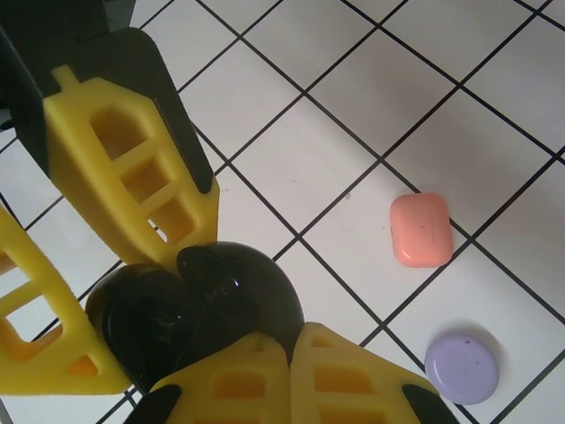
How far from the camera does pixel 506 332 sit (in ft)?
0.872

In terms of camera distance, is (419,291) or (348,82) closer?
(419,291)

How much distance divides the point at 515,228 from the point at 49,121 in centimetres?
31.8

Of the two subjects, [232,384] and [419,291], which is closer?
[232,384]

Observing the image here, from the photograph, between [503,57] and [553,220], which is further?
[503,57]

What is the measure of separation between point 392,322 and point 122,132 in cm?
26.0

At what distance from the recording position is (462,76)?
0.323 metres

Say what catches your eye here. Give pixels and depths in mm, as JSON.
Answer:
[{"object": "black charging case", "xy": [143, 331], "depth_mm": 78}]

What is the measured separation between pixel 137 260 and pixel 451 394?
0.252m

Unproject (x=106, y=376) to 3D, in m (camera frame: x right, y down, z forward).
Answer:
(-0.039, 0.036, 0.077)

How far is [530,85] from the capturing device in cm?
31.0

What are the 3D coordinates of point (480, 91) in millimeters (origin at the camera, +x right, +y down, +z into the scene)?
(177, -108, 316)

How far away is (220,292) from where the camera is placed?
8.1cm

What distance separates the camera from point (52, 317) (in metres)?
0.329

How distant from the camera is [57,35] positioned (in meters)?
0.065

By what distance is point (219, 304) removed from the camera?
0.081 meters

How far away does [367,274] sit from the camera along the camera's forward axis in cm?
29.3

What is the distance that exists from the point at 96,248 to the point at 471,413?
0.348 m
